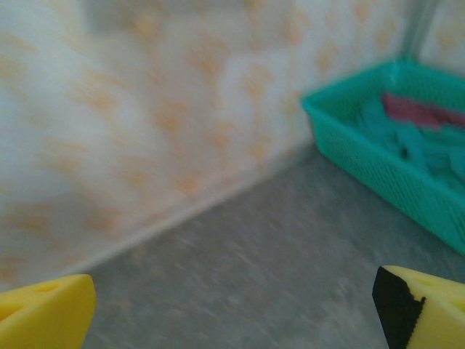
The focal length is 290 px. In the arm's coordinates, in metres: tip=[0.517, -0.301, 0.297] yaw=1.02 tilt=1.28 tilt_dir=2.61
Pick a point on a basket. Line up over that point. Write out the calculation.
Basket: at (425, 199)
Going straight down, the gripper lands: below the image
Offset right in the image ≈ 0.221 m
Offset up in the image ≈ 0.189 m
Image right, in the arm's axes = (cos(yaw), sin(yaw)) = (cos(1.02), sin(1.02)) = (0.523, 0.852)
Image up, in the arm's axes = (-sin(yaw), cos(yaw)) = (-0.852, 0.523)
Move = offset right × image right + offset up × image up = 0.221 × (0.523, 0.852) + 0.189 × (-0.852, 0.523) = (-0.045, 0.287) m
Goal = tip + move = (0.517, -0.301) + (-0.045, 0.287) = (0.472, -0.014) m
Distance to move = √((-0.045)² + 0.287²) = 0.291 m
Lined up before moving (within 0.02 m)? 0.291 ≥ 0.02, so no
